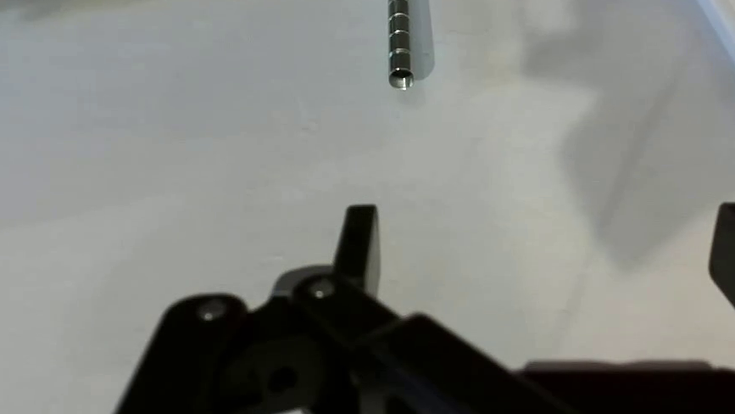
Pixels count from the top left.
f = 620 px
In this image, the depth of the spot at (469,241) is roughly 43cm.
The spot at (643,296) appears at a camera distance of 37cm.
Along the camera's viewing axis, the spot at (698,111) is 47cm out.
